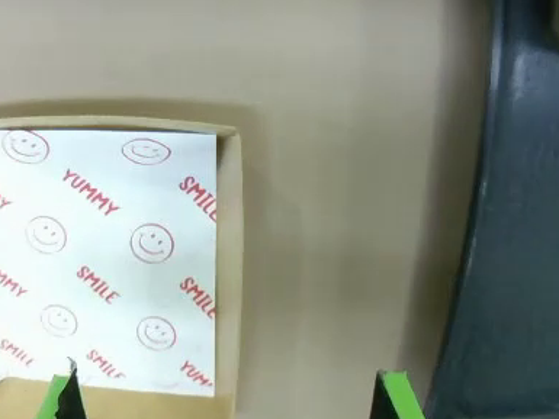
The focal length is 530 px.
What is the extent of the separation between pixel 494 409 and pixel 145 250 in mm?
185

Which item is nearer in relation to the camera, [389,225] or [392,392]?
[392,392]

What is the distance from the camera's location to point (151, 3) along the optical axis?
0.177m

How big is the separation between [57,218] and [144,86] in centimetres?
6.4

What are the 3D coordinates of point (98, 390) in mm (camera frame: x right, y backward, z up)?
(-86, -231, -87)

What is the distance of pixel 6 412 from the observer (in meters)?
0.216

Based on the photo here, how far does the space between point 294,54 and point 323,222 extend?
0.216 ft

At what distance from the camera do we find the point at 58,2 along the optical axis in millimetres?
175

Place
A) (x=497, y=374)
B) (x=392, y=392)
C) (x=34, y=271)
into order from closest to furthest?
1. (x=392, y=392)
2. (x=34, y=271)
3. (x=497, y=374)

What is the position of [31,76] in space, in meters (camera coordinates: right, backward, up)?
(-0.094, -0.184, 0.053)

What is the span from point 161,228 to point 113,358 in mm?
71

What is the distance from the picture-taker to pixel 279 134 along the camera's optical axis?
195 mm

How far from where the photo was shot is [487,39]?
0.184 metres

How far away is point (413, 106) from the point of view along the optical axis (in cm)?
19.2

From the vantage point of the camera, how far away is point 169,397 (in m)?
0.232

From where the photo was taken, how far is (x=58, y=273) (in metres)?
0.210

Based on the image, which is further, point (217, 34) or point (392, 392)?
point (217, 34)

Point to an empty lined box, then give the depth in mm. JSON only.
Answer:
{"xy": [93, 264], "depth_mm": 210}
